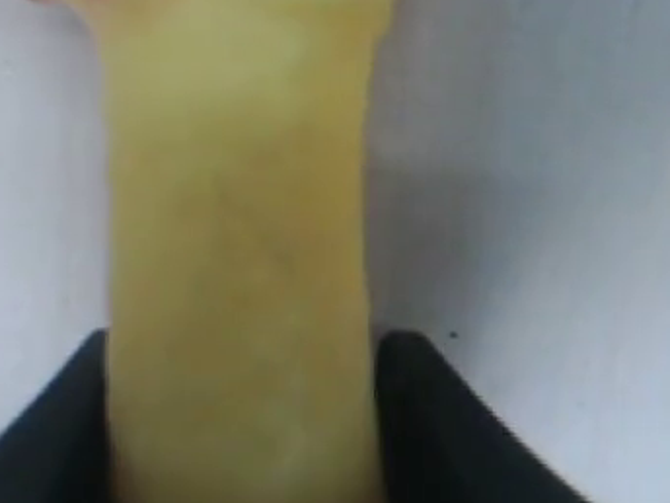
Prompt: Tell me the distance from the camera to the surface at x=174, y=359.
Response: Roughly 90 millimeters.

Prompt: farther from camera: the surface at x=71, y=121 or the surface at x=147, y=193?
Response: The surface at x=71, y=121.

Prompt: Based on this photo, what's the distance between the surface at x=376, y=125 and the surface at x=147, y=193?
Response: Roughly 40 millimeters.

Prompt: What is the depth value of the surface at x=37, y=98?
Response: Roughly 125 millimeters.

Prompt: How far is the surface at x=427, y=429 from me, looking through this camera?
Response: Roughly 94 millimeters.

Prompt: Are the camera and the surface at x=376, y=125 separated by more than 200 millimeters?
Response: No.

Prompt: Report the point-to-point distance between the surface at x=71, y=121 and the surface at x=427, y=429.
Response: Roughly 63 millimeters.

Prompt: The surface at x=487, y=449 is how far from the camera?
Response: Roughly 92 millimeters.

